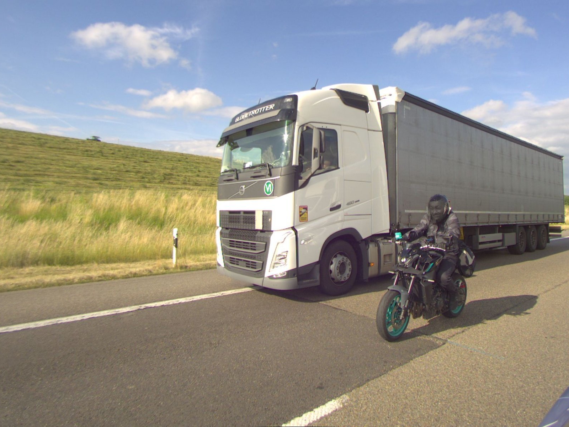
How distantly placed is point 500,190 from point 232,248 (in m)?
8.66

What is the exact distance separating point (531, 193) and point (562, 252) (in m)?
2.36

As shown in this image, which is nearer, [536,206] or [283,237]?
[283,237]

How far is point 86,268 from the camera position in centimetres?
967

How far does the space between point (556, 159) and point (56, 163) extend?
39.4 meters

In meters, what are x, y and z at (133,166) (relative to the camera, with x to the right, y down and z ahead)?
(-18.46, -5.54, 43.88)

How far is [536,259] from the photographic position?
10.5 meters

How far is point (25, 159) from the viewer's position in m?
35.0

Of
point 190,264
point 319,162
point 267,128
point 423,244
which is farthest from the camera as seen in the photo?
point 190,264

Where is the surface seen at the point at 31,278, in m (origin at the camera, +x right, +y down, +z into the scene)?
(-5.45, 1.34, 7.85)

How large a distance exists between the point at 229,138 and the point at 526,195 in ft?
35.9

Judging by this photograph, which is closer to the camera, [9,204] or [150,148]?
[9,204]

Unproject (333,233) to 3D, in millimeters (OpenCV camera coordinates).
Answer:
(837, 336, 6020)

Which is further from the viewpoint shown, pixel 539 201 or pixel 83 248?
pixel 539 201

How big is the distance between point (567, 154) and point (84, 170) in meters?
36.8

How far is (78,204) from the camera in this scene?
1809 centimetres

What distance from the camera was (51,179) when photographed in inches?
1141

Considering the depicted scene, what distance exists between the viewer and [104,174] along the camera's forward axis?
3460 centimetres

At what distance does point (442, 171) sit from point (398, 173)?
1836mm

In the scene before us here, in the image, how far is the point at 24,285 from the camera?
285 inches

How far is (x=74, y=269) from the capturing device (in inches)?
376

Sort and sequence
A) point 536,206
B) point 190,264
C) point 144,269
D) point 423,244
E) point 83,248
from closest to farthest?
point 423,244 < point 144,269 < point 190,264 < point 83,248 < point 536,206

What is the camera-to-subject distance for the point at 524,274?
8.12 meters
